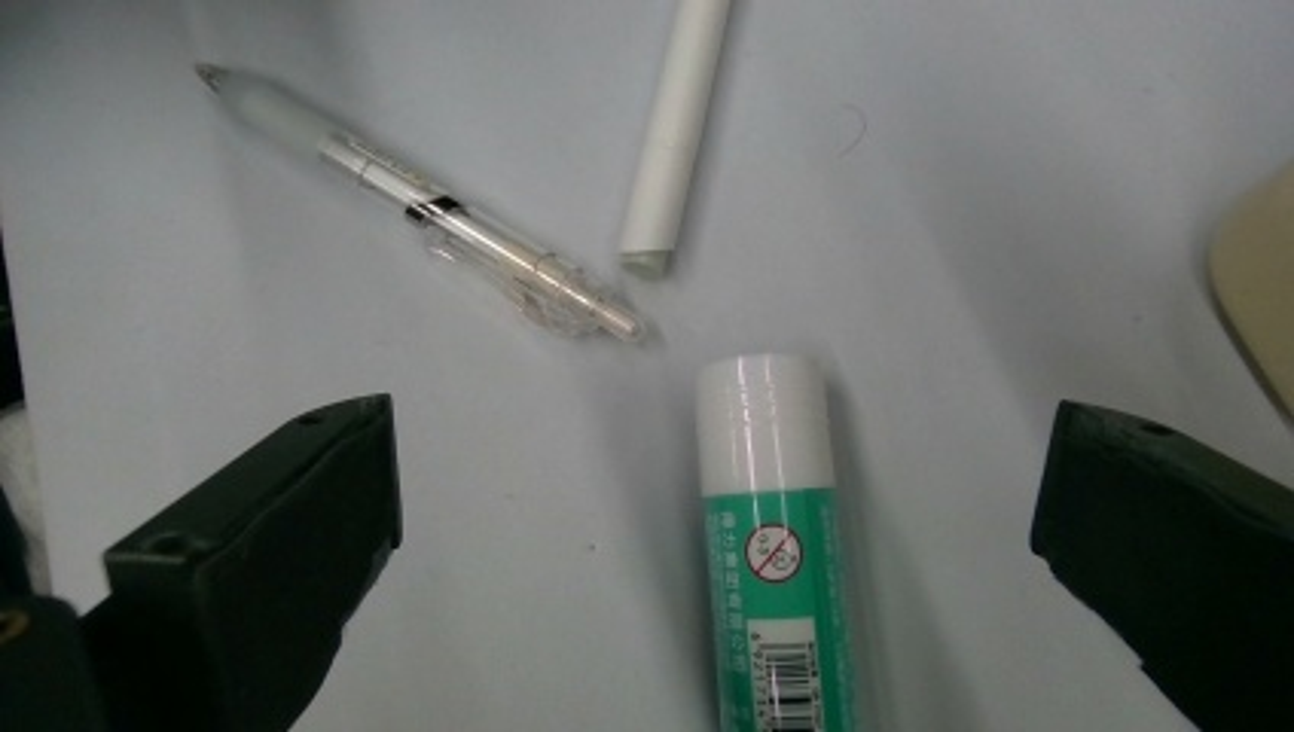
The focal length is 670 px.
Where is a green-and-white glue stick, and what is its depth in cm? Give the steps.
Position in the image: (773, 516)
Opposite edges: (705, 550), (842, 539)
Span in the image = sqrt((842 - 705)^2 + (550 - 539)^2) = 137 px
Actual span: about 2.5 cm
Distance = focal length * actual span / span in the image = 670 * 2.5 / 137 = 12.2 cm
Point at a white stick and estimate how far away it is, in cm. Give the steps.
Position in the image: (682, 129)
Opposite edges: (649, 129), (700, 141)
Span in the image = sqrt((700 - 649)^2 + (141 - 129)^2) = 52 px
Actual span: about 1.2 cm
Distance = focal length * actual span / span in the image = 670 * 1.2 / 52 = 15.5 cm
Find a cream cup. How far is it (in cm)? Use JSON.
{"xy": [1258, 276], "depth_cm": 12.2}
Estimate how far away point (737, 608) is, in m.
0.12
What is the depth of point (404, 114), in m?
0.18
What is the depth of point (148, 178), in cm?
18.7
